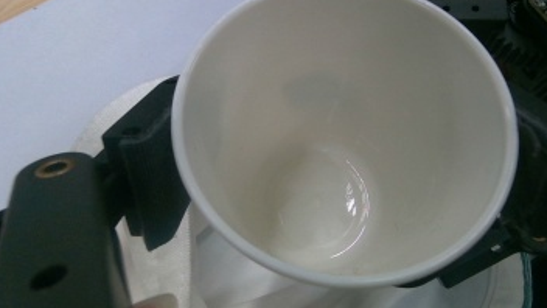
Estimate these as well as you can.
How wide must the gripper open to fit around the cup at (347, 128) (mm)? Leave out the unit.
78

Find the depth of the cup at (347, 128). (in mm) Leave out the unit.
135

